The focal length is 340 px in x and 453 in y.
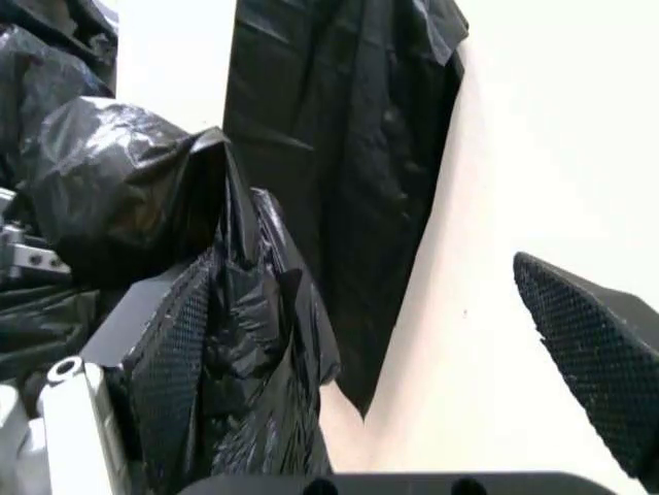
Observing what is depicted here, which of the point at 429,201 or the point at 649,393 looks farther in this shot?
the point at 429,201

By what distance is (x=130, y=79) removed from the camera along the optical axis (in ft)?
2.261

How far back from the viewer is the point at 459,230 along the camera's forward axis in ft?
1.312

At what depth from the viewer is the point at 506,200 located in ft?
1.217

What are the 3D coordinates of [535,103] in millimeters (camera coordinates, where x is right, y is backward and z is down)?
(222, -346, -114)

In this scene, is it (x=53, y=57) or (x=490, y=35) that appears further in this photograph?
(x=53, y=57)

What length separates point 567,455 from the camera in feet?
1.212

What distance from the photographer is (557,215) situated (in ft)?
1.140

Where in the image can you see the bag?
(247,299)

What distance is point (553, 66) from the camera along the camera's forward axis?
0.334 meters

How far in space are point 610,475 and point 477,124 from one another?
31.8 cm

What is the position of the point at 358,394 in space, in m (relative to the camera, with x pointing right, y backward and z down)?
(0.044, -0.436, 0.142)

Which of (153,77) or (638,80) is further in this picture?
(153,77)

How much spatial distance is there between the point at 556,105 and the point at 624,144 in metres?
0.065

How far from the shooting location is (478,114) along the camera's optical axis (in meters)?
0.375

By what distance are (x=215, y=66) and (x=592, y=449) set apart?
654mm

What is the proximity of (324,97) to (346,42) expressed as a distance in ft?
0.174

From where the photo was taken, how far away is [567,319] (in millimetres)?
91
